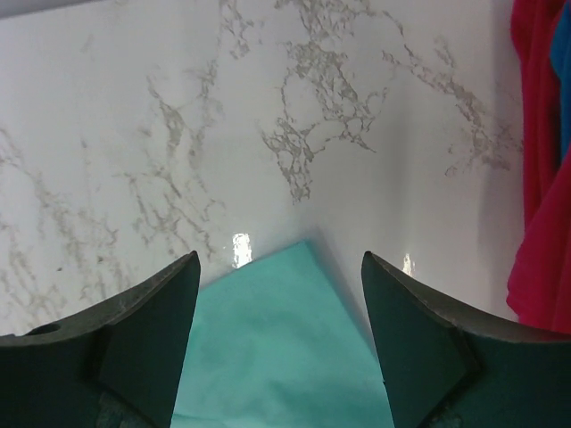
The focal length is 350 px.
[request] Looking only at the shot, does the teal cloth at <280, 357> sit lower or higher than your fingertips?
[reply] Lower.
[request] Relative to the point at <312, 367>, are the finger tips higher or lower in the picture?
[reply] Higher.
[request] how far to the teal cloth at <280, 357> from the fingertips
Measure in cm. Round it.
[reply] 11 centimeters.
